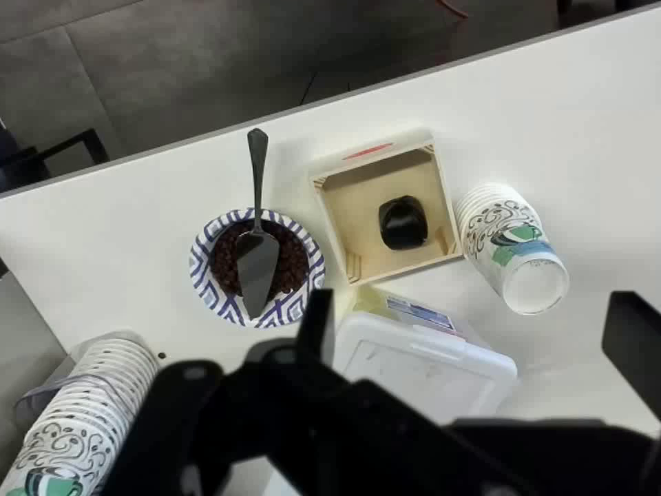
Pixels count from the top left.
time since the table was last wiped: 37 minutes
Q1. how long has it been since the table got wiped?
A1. it's been 37 minutes.

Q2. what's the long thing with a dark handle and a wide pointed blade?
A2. it's a cake server.

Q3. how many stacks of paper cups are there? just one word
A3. two

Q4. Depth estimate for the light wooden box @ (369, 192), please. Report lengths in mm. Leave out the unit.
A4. 563

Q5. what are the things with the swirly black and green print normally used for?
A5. they're used for drinking beverages like coffee.

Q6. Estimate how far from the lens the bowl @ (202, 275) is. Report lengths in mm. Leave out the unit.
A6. 578

